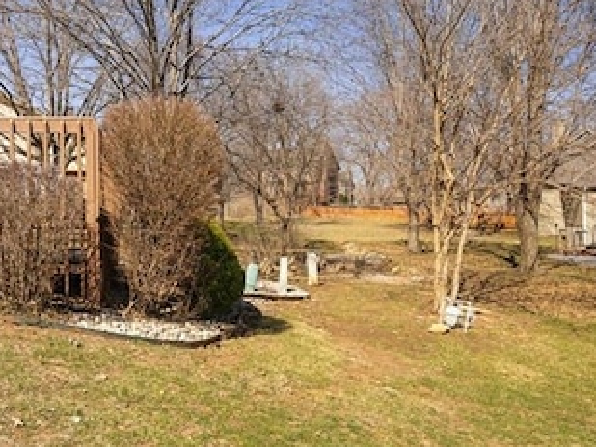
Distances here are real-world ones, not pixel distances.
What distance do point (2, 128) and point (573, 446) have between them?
18.0 feet

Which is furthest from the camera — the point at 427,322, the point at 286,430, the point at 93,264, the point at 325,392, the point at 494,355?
the point at 427,322

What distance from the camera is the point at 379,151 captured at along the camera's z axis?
60.2ft

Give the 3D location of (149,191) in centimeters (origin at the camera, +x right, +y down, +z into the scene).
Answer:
(-139, -30, 613)

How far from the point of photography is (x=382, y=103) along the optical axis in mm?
16365

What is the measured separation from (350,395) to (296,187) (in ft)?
47.8

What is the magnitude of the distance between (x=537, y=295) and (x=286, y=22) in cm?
692

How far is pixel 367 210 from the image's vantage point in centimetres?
4514

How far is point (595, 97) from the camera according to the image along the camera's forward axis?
542 inches

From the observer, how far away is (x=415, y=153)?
49.7 ft

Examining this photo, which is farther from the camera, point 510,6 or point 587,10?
point 587,10

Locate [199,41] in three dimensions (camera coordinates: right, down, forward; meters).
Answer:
(-1.76, -3.23, 11.71)

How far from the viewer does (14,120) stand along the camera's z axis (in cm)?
620

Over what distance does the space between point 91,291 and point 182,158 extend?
161cm

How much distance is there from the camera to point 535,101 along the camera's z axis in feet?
40.0

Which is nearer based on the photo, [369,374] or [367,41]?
[369,374]

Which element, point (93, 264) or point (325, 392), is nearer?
point (325, 392)

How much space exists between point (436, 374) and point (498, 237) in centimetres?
2800

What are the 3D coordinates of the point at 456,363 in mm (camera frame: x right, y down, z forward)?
(1599, 1458, 7429)

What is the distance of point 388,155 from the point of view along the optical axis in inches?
692

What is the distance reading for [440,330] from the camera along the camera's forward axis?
905 cm

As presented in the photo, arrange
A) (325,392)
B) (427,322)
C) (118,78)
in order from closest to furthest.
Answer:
1. (325,392)
2. (427,322)
3. (118,78)

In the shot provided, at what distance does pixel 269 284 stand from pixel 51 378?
8305 millimetres
